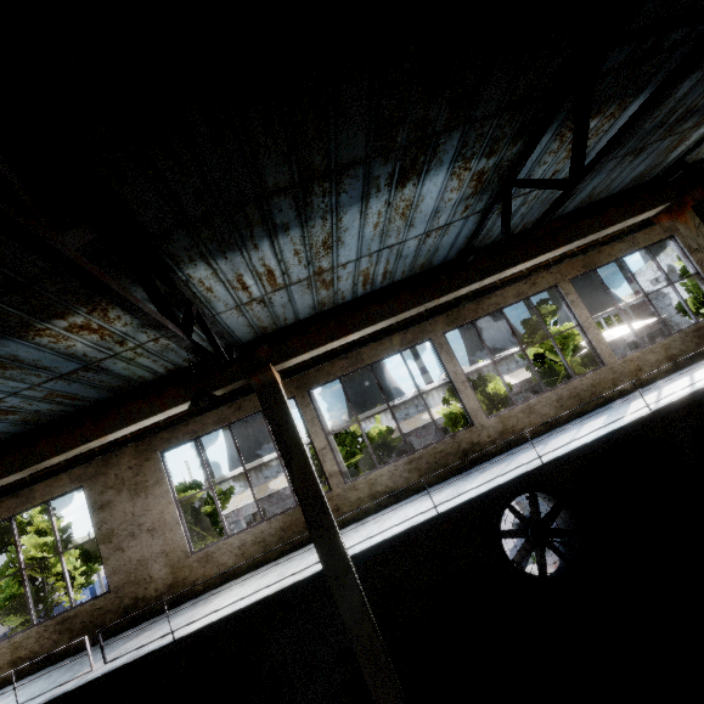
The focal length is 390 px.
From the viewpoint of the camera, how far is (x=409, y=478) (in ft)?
32.9

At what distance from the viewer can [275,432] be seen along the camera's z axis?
23.9ft

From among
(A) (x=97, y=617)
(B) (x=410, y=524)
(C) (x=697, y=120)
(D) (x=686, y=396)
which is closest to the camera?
(B) (x=410, y=524)

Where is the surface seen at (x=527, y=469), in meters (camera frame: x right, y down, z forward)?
(3.44, 2.32, 7.83)

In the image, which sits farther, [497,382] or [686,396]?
[497,382]

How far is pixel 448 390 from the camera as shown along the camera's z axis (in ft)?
89.9

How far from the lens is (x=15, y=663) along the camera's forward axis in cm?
871

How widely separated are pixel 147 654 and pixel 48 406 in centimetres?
591

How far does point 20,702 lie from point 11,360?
6.35m

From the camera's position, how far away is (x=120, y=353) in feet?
26.7

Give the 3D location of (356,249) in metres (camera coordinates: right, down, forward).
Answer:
(0.09, -2.21, 8.38)

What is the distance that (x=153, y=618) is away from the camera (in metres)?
9.04

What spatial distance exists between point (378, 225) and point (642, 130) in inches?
260

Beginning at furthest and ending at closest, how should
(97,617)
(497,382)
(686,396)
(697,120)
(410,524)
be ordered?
(497,382), (697,120), (97,617), (686,396), (410,524)

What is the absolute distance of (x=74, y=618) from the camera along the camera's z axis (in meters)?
8.96

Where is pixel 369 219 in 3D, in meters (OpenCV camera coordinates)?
(0.31, -2.55, 7.43)

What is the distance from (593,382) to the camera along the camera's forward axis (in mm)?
10809

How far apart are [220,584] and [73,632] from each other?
3.47m

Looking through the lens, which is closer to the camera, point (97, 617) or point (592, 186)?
point (97, 617)

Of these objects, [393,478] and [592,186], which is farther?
[592,186]

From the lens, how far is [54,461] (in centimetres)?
711

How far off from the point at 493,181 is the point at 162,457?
33.5ft

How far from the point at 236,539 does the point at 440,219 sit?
900 cm
